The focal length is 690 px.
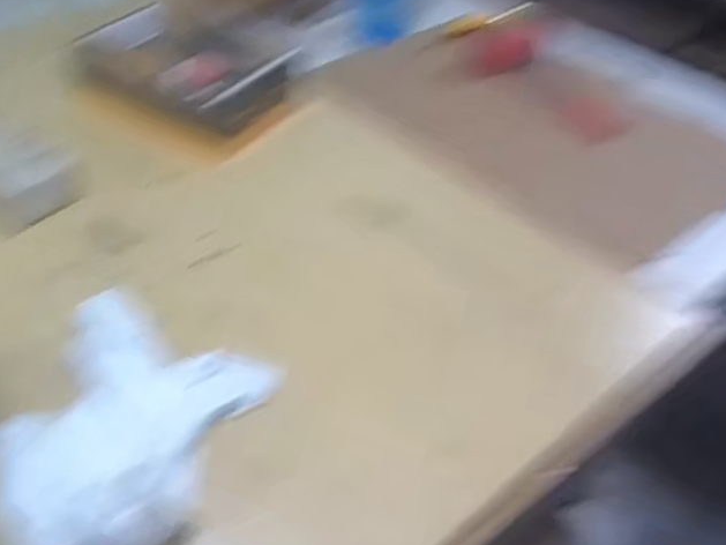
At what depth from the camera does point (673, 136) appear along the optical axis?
4.063ft

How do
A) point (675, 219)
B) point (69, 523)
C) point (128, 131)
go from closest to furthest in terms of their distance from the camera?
point (69, 523)
point (128, 131)
point (675, 219)

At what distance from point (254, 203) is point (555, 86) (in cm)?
63.9

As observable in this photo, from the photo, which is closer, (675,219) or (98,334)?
(98,334)

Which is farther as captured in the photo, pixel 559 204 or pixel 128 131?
pixel 559 204

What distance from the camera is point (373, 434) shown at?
0.764 m

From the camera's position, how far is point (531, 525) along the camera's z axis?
1.616m

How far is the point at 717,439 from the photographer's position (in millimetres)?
2453

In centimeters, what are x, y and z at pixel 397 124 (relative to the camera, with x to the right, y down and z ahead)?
(5.5, -25.7, 121.3)

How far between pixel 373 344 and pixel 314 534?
28.0 cm

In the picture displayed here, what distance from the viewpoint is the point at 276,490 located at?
26.53 inches

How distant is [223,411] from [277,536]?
0.125 metres

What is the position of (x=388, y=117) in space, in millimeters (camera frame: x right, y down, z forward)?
(39, -268, 1210)

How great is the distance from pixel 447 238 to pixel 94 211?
1.625 feet

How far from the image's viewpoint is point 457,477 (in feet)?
2.372

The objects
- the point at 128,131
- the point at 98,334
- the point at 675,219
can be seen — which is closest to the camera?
the point at 98,334

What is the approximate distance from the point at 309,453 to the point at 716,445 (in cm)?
208.2

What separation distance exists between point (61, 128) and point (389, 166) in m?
0.512

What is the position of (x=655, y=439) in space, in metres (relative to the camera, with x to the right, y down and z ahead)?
(0.899, 0.521, 2.413)

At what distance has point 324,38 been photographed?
1350 mm

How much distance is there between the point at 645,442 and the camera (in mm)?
2378

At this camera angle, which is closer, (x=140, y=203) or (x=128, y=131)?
(x=140, y=203)

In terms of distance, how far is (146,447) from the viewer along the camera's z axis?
0.613 meters
